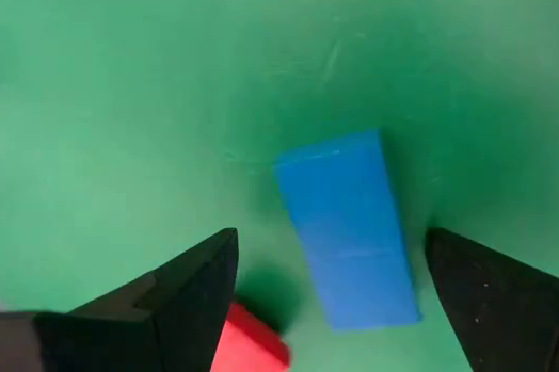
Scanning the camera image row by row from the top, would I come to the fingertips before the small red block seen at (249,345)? Yes
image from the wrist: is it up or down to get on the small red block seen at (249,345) Down
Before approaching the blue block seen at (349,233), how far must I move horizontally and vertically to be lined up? 0.005 metres right; 0.004 metres up
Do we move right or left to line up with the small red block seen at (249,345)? Left
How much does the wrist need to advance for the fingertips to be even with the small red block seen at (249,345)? 0.005 metres
